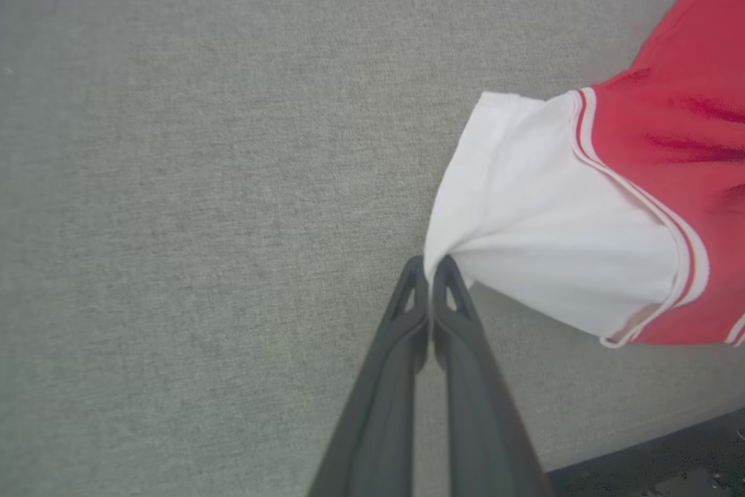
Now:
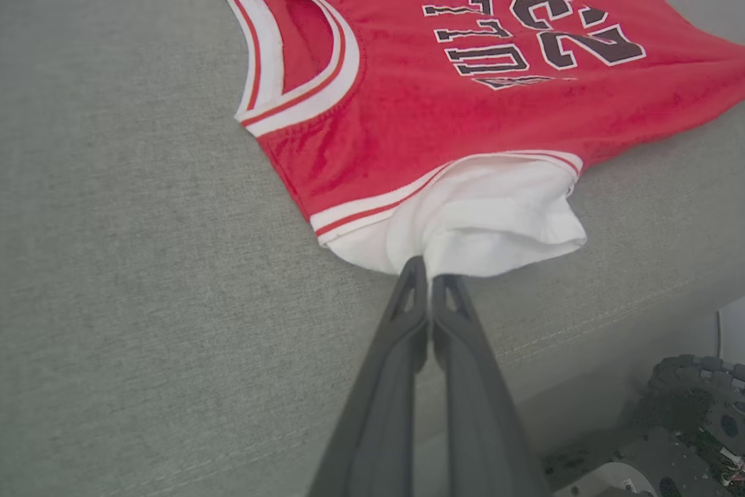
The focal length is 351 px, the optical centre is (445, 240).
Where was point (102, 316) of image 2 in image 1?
[180, 378]
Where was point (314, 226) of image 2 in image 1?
hidden
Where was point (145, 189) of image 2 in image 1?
[223, 234]
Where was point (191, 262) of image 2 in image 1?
[272, 325]
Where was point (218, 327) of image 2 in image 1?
[298, 398]
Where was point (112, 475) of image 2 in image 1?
out of view
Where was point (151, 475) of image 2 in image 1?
out of view
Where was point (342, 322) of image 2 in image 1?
[425, 403]
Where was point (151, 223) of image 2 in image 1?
[229, 277]
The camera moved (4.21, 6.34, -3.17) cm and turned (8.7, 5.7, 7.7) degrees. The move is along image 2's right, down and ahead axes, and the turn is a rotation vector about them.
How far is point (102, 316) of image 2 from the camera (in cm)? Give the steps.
In image 1: (180, 378)
Lens distortion: too large to triangulate
Estimated depth ~ 16.0 cm
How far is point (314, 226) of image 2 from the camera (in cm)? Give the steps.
In image 1: hidden, so can't triangulate
Estimated depth ~ 19.3 cm
